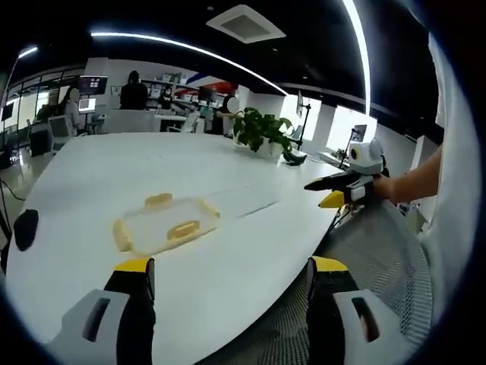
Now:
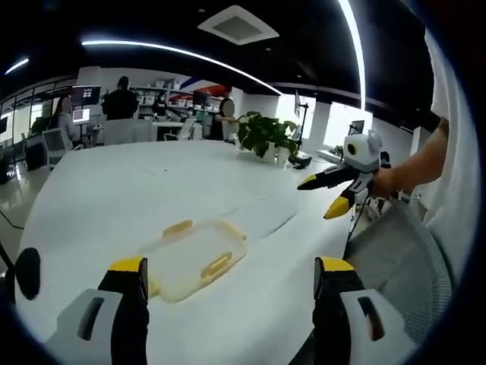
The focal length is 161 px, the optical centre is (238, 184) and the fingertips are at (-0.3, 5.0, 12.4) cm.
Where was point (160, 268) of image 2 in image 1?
[137, 230]
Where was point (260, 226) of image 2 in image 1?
[238, 208]
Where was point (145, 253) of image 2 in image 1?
[128, 218]
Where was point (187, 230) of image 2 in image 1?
[166, 203]
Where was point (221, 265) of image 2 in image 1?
[187, 230]
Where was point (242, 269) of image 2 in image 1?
[211, 239]
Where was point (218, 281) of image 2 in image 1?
[185, 246]
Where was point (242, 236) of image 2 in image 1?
[215, 212]
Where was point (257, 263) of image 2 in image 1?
[225, 236]
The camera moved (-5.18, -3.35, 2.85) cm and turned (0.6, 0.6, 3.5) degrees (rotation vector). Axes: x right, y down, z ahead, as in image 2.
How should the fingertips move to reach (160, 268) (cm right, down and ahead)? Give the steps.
Same point in image 1: (137, 230)
Lens distortion: too large to triangulate
Depth ≈ 19.5 cm
Right of the camera ≈ -11.6 cm
Down from the camera ≈ 12.4 cm
Offset = (right, down, depth) - fingertips = (-11.6, 12.4, 19.5) - (-0.3, 5.0, 12.4) = (-11.3, 7.4, 7.1) cm
Between the fingers? no
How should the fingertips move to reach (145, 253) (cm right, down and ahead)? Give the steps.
Same point in image 1: (128, 218)
Lens distortion: too large to triangulate
Depth ≈ 21.2 cm
Right of the camera ≈ -15.2 cm
Down from the camera ≈ 11.2 cm
Offset = (right, down, depth) - fingertips = (-15.2, 11.2, 21.2) - (-0.3, 5.0, 12.4) = (-14.9, 6.2, 8.8) cm
Between the fingers? no
